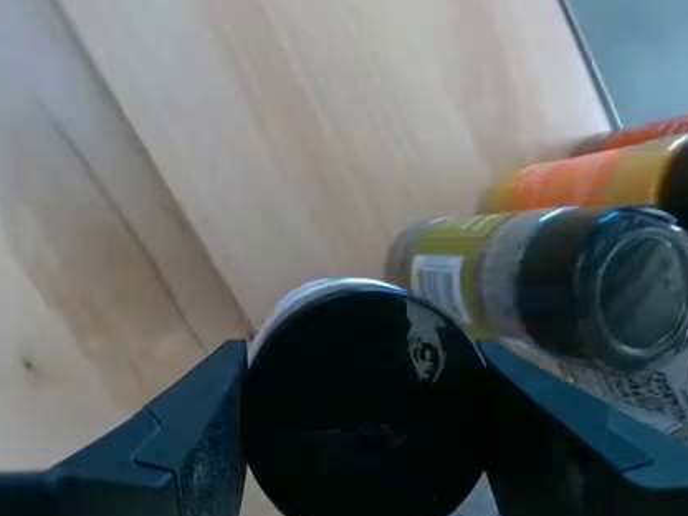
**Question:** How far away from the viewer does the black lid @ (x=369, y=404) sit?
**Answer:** 8.9 cm

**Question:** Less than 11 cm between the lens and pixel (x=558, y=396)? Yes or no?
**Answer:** yes

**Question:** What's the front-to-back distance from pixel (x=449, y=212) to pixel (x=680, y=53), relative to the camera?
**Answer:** 119.2 cm

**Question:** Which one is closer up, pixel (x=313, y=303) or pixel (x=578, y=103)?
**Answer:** pixel (x=313, y=303)

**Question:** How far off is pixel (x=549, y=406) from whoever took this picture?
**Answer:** 7.7 cm

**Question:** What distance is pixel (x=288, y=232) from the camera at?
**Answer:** 21.5 cm

